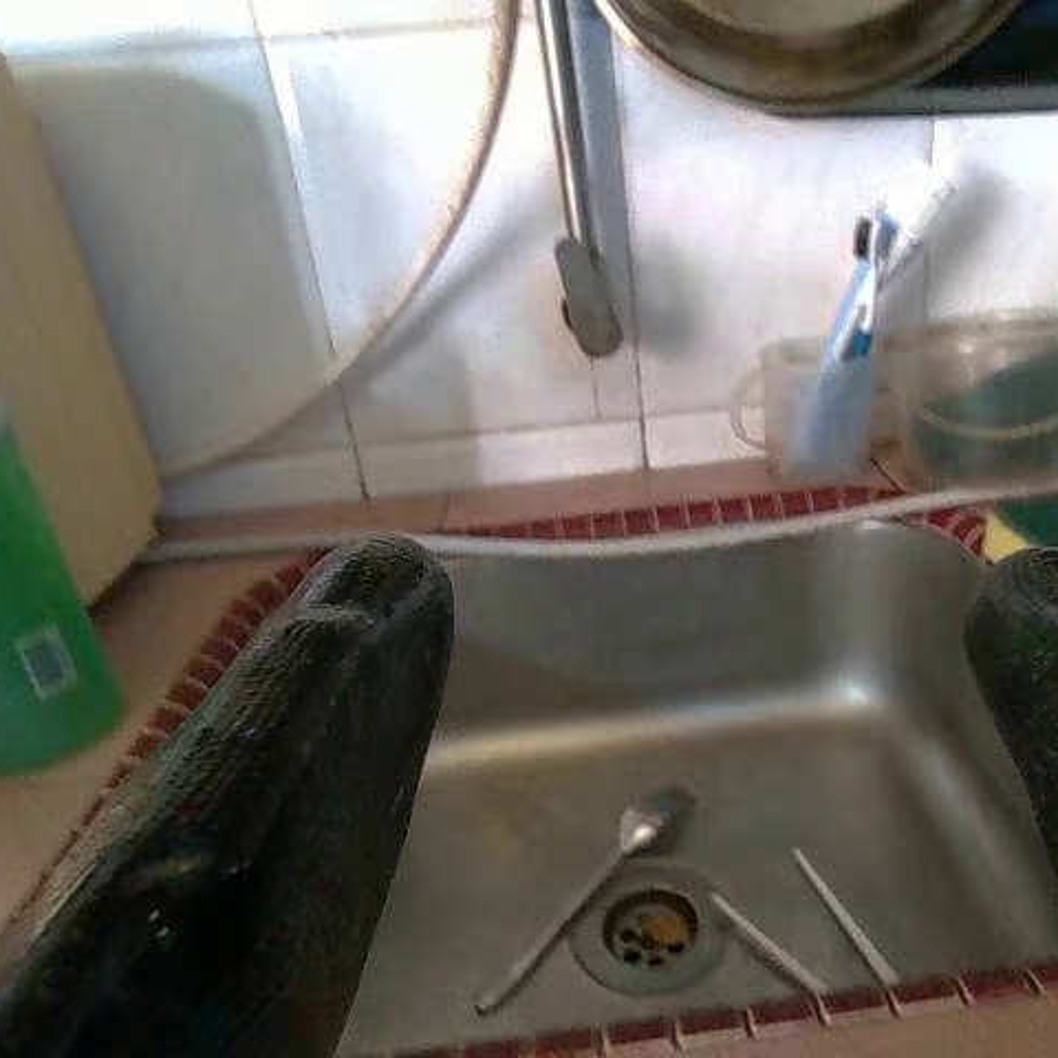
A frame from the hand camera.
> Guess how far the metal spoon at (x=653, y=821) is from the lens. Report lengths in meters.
Roughly 0.530 m.
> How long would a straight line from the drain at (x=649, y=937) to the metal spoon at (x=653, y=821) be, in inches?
I'd say 3.0 in.
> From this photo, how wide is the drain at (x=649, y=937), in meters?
Approximately 0.074 m.
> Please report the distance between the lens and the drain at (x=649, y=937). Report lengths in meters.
Around 0.465 m.
